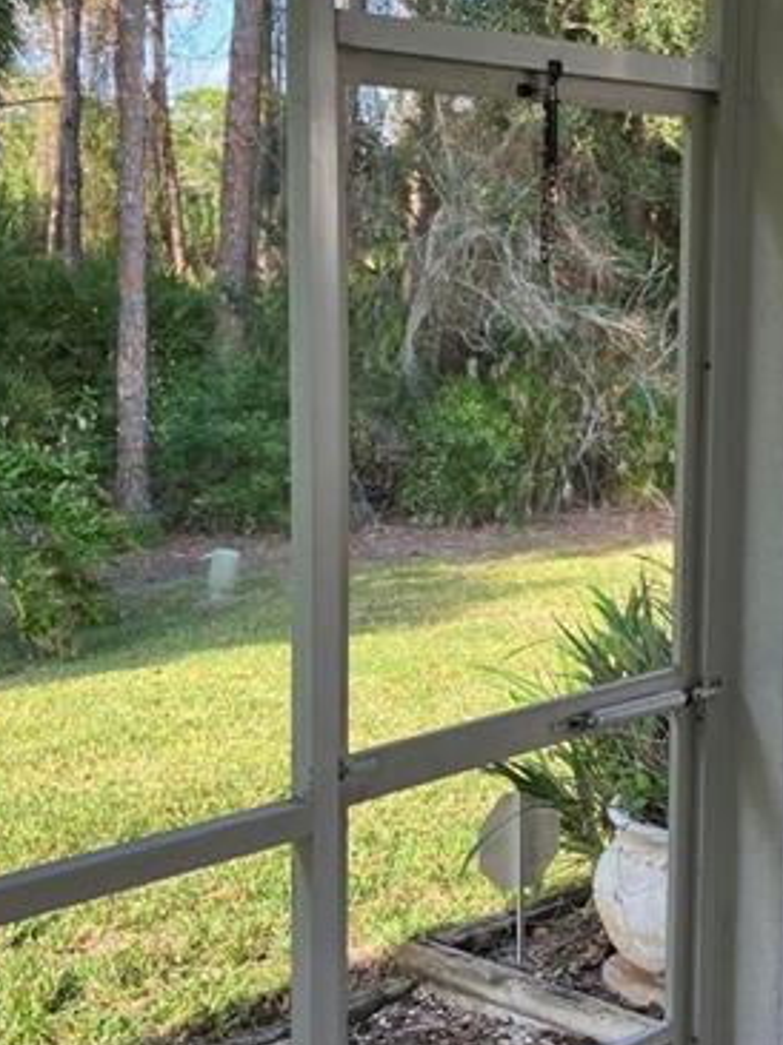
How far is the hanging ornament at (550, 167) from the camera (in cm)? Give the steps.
Opposite edges: (551, 59), (544, 269)
Real size ≈ 33.4 cm
Apparent size = √((551 − 544)² + (269 − 59)²) = 210 px
Focal length ≈ 1770 px
Distance from the camera = focal length × real size ÷ apparent size = 1770 × 33.4 ÷ 210 = 281.5 cm
